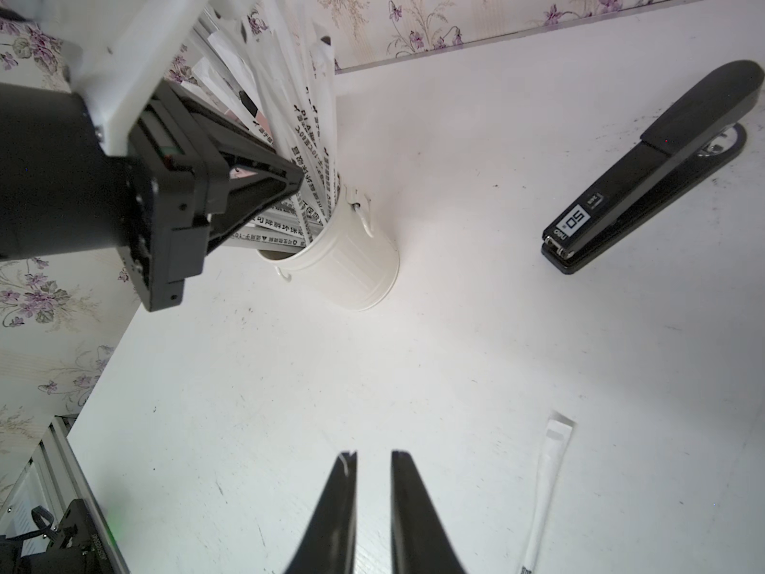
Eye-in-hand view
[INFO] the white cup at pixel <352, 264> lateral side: left
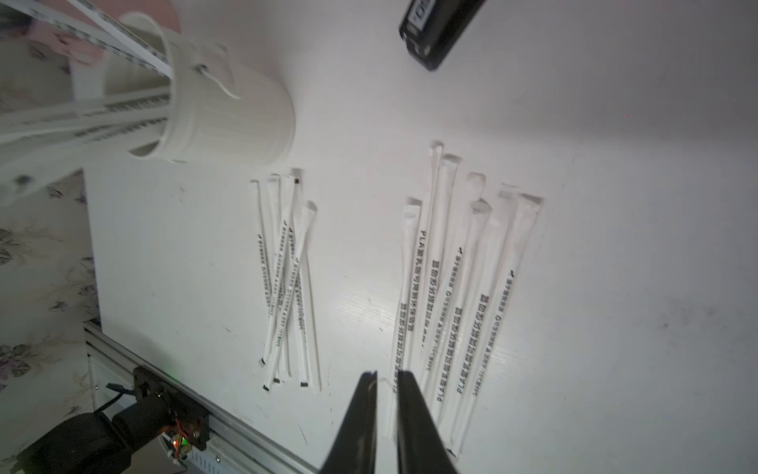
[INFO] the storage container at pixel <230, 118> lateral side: left
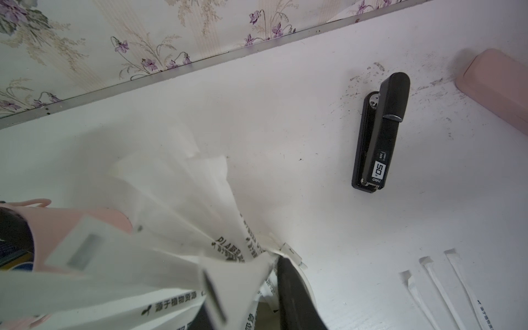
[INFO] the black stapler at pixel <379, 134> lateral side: right
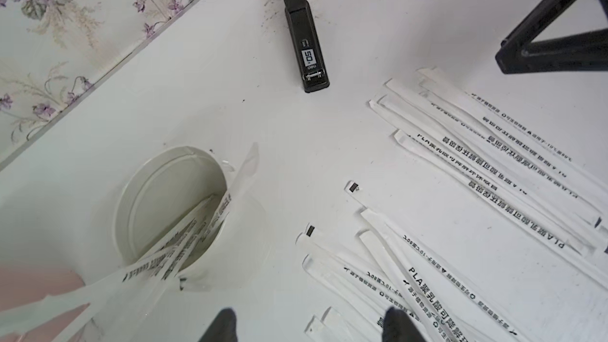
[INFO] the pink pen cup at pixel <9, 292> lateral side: left
